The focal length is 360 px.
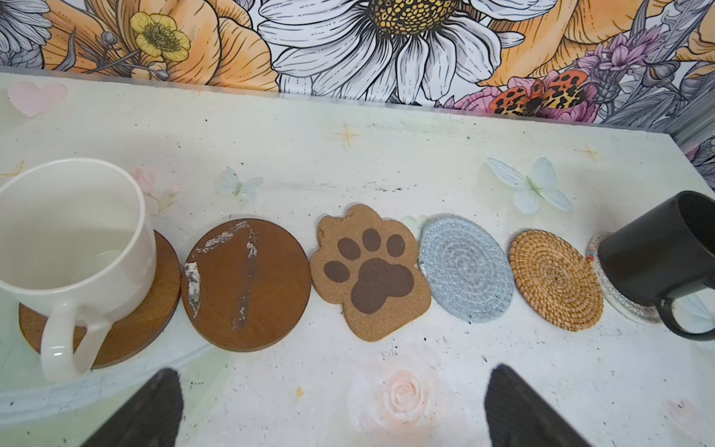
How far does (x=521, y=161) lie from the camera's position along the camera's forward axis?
505 millimetres

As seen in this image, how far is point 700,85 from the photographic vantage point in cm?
59.8

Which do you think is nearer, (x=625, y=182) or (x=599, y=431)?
(x=599, y=431)

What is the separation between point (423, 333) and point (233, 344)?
0.554 ft

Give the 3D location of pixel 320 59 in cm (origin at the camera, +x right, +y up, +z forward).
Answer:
(-4.8, 19.3, 43.8)

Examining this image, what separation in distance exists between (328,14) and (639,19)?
0.40 m

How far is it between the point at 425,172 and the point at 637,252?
232mm

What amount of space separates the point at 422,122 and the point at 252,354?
34.3 cm

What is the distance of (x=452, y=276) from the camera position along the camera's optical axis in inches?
15.02

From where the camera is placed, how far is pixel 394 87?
0.50 m

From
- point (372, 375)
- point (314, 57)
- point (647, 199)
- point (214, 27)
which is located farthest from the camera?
point (647, 199)

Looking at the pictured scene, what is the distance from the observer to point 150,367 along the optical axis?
27.7 centimetres

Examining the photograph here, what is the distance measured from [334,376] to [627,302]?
0.34 m

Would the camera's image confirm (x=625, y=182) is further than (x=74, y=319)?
Yes

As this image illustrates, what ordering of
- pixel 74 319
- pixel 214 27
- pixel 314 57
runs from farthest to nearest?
pixel 314 57, pixel 214 27, pixel 74 319

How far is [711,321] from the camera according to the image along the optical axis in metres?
0.46

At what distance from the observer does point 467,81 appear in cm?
50.8

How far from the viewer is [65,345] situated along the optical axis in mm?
184

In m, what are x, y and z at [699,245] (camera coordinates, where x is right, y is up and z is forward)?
(0.311, -0.017, 0.356)

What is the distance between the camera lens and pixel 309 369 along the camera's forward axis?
0.31 m

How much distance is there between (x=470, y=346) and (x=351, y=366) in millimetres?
117

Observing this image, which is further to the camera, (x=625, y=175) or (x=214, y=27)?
(x=625, y=175)

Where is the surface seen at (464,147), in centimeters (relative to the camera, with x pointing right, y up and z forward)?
(14.1, 9.7, 48.9)
